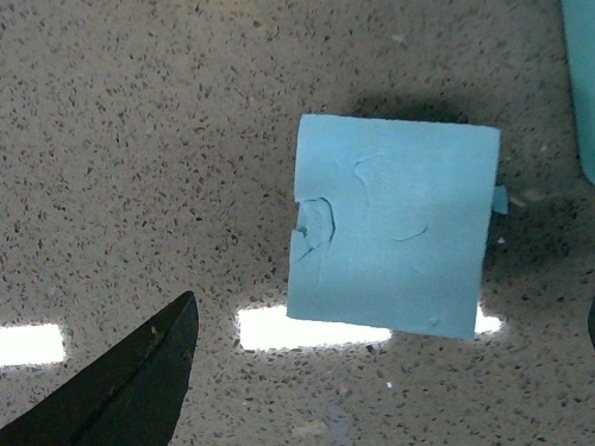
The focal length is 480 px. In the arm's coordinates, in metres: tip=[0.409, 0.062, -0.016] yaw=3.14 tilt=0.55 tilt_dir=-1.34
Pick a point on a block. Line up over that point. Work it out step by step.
Block: pixel (394, 195)
Spot straight below the gripper: (389, 279)
Offset right in the image ≈ 0.001 m
Offset up in the image ≈ 0.024 m
Image right, in the arm's axes = (cos(yaw), sin(yaw)) = (cos(3.14), sin(3.14)) = (-1.000, 0.002)
Image up, in the arm's axes = (-sin(yaw), cos(yaw)) = (-0.002, -1.000)
Move = offset right × image right + offset up × image up = 0.001 × (-1.000, 0.002) + 0.024 × (-0.002, -1.000) = (-0.001, -0.024) m
Goal = tip + move = (0.409, 0.062) + (-0.001, -0.024) = (0.408, 0.038) m
Length of the move = √((-0.001)² + (-0.024)²) = 0.024 m
Lined up before moving (within 0.02 m)? 0.024 ≥ 0.02, so no
